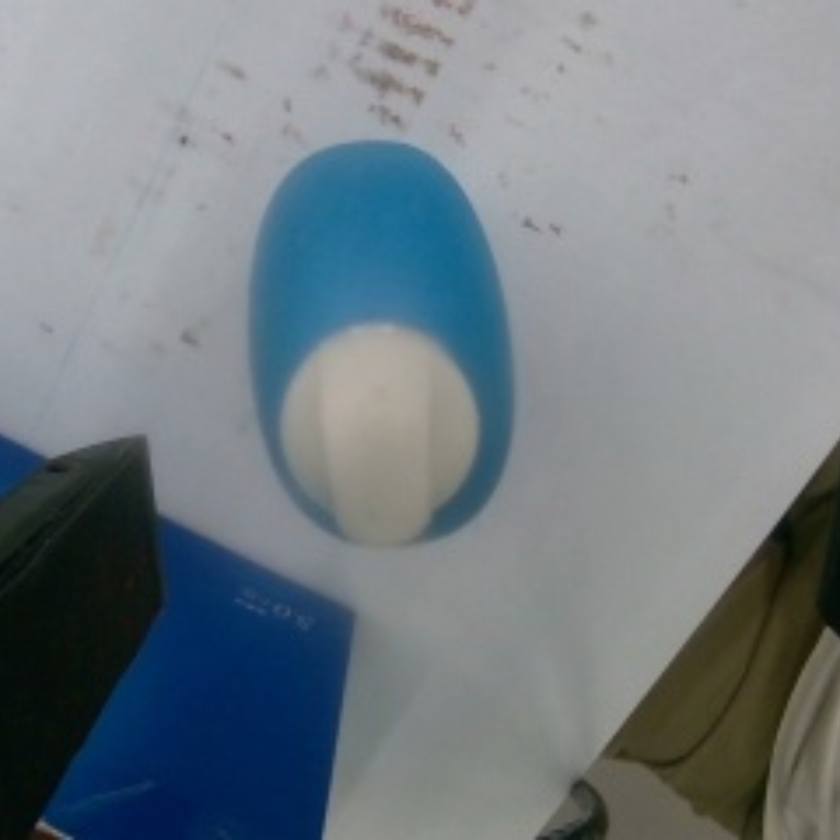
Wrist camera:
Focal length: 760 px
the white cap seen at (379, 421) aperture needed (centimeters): 3.1
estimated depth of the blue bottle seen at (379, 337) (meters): 0.125
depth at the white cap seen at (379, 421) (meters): 0.118
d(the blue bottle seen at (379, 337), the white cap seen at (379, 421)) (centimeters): 1.6
